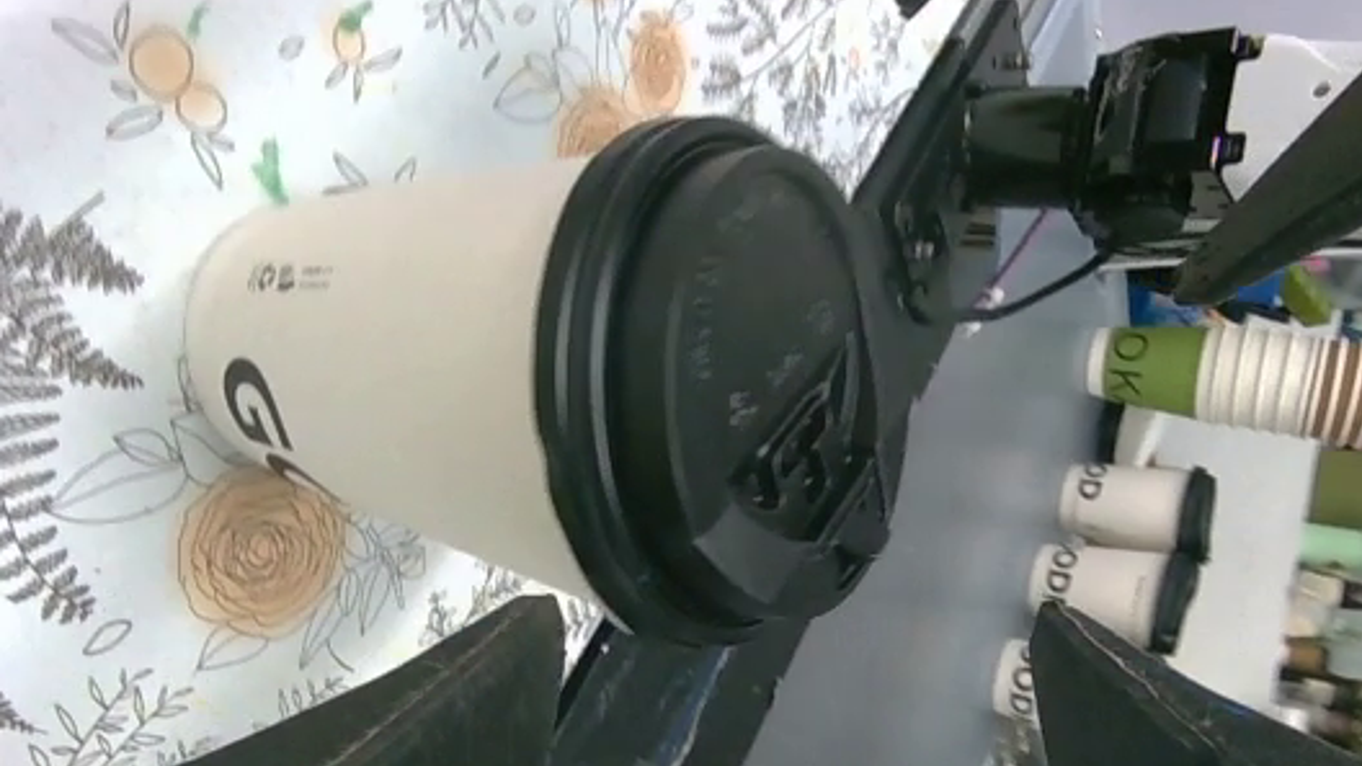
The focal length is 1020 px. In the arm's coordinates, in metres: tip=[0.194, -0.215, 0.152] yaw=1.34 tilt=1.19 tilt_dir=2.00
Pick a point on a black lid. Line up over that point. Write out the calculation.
Black lid: at (726, 499)
Going straight down, the gripper lands at: (717, 608)
Gap right in the image ≈ 0.001 m
Gap up in the image ≈ 0.017 m
Image right, in the arm's axes = (cos(yaw), sin(yaw)) = (cos(1.34), sin(1.34)) = (0.229, 0.973)
Image up, in the arm's axes = (-sin(yaw), cos(yaw)) = (-0.973, 0.229)
Move = gap right · image right + gap up · image up = 0.001 · (0.229, 0.973) + 0.017 · (-0.973, 0.229) = (-0.016, 0.005) m
New position = tip + move = (0.194, -0.215) + (-0.016, 0.005) = (0.178, -0.210) m
Distance to move = √((-0.016)² + 0.005²) = 0.017 m
Lined up before moving (within 0.02 m)? 0.017 < 0.02, so yes
